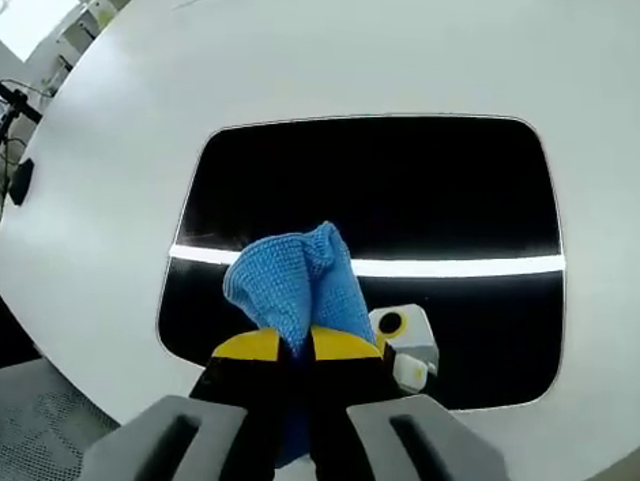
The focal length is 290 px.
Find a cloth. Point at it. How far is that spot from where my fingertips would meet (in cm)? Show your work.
Where the fingertips would meet: pixel (304, 316), depth ≈ 12.8 cm
Cloth: pixel (293, 281), depth ≈ 10.0 cm
Forward = object depth - fingertip depth = 10.0 - 12.8 = -2.8 cm
Right of the fingertips ≈ -0.7 cm
Down from the fingertips ≈ -2.6 cm
Straight-line distance = sqrt(forward^2 + right^2 + down^2) = sqrt((-2.8)^2 + (-0.7)^2 + (-2.6)^2) = 3.9 cm
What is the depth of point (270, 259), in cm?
10.4
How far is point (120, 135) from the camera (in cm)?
28.4
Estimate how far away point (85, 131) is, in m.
0.34
